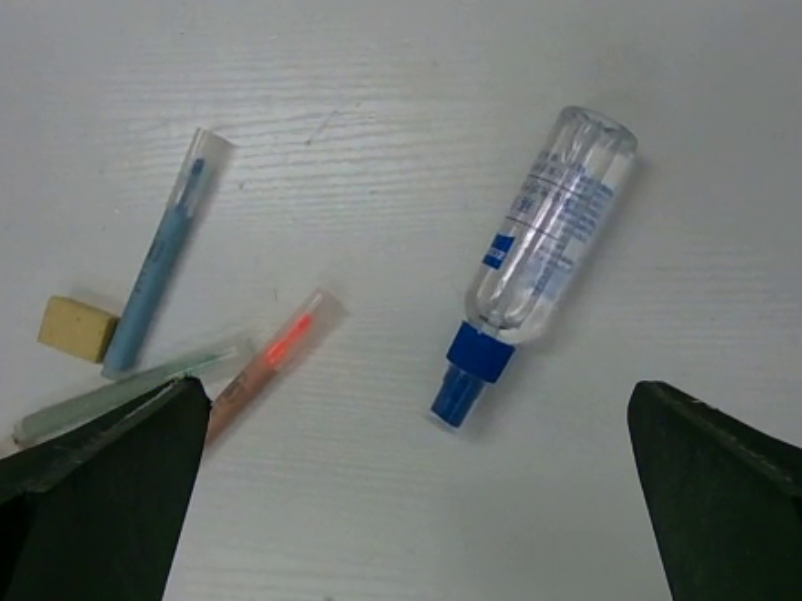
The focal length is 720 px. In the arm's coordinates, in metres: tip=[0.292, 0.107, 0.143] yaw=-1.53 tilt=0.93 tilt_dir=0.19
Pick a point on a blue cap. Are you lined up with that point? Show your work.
Blue cap: at (480, 354)
Where the gripper would land if lowered straight down: (484, 369)
Error right in the image ≈ -0.001 m
Error up in the image ≈ 0.005 m
Image right, in the arm's axes = (cos(yaw), sin(yaw)) = (cos(-1.53), sin(-1.53)) = (0.041, -0.999)
Image up, in the arm's axes = (-sin(yaw), cos(yaw)) = (0.999, 0.041)
Move = error right · image right + error up · image up = -0.001 · (0.041, -0.999) + 0.005 · (0.999, 0.041) = (0.005, 0.001) m
Target = tip + move = (0.292, 0.107) + (0.005, 0.001) = (0.297, 0.108) m
Length of the move = √(0.005² + 0.001²) = 0.005 m
Lined up (within 0.02 m)? 0.005 < 0.02, so yes
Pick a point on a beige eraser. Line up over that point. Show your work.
Beige eraser: at (79, 328)
Where the gripper would land if lowered straight down: (484, 369)
Error right in the image ≈ -0.181 m
Error up in the image ≈ 0.016 m
Image right, in the arm's axes = (cos(yaw), sin(yaw)) = (cos(-1.53), sin(-1.53)) = (0.041, -0.999)
Image up, in the arm's axes = (-sin(yaw), cos(yaw)) = (0.999, 0.041)
Move = error right · image right + error up · image up = -0.181 · (0.041, -0.999) + 0.016 · (0.999, 0.041) = (0.009, 0.181) m
Target = tip + move = (0.292, 0.107) + (0.009, 0.181) = (0.301, 0.288) m
Length of the move = √(0.009² + 0.181²) = 0.181 m
Lined up to begin with (within 0.02 m)? 0.181 ≥ 0.02, so no
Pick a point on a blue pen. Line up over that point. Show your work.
Blue pen: at (168, 252)
Where the gripper would land if lowered straight down: (484, 369)
Error right in the image ≈ -0.140 m
Error up in the image ≈ 0.050 m
Image right, in the arm's axes = (cos(yaw), sin(yaw)) = (cos(-1.53), sin(-1.53)) = (0.041, -0.999)
Image up, in the arm's axes = (-sin(yaw), cos(yaw)) = (0.999, 0.041)
Move = error right · image right + error up · image up = -0.140 · (0.041, -0.999) + 0.050 · (0.999, 0.041) = (0.044, 0.142) m
Target = tip + move = (0.292, 0.107) + (0.044, 0.142) = (0.336, 0.249) m
Length of the move = √(0.044² + 0.142²) = 0.149 m
Lined up to begin with (within 0.02 m)? 0.149 ≥ 0.02, so no
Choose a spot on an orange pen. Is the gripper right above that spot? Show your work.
Orange pen: at (276, 356)
Where the gripper would land if lowered straight down: (484, 369)
Error right in the image ≈ -0.090 m
Error up in the image ≈ 0.005 m
Image right, in the arm's axes = (cos(yaw), sin(yaw)) = (cos(-1.53), sin(-1.53)) = (0.041, -0.999)
Image up, in the arm's axes = (-sin(yaw), cos(yaw)) = (0.999, 0.041)
Move = error right · image right + error up · image up = -0.090 · (0.041, -0.999) + 0.005 · (0.999, 0.041) = (0.001, 0.090) m
Target = tip + move = (0.292, 0.107) + (0.001, 0.090) = (0.293, 0.197) m
Length of the move = √(0.001² + 0.090²) = 0.090 m
Lined up (within 0.02 m)? 0.090 ≥ 0.02, so no
